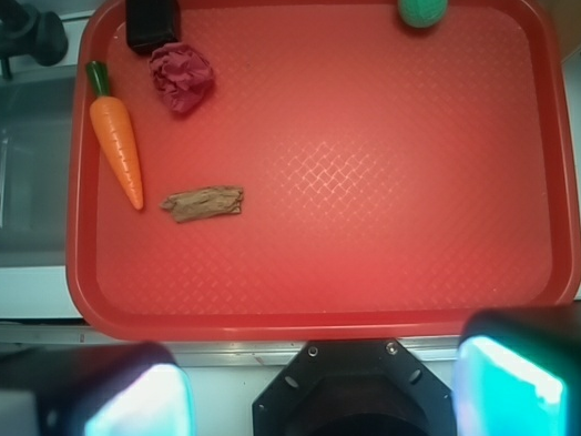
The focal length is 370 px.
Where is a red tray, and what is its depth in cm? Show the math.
Location: (399, 156)
Opposite edges: (71, 161), (571, 153)
Span in pixels = √((571 - 71)² + (161 - 153)²) = 500 px
Actual span ≈ 39.6 cm
Distance from the camera = focal length · actual span / span in pixels = 370 · 39.6 / 500 = 29.3 cm
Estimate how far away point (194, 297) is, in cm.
27.9
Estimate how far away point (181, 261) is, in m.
0.282
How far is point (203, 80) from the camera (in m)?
0.269
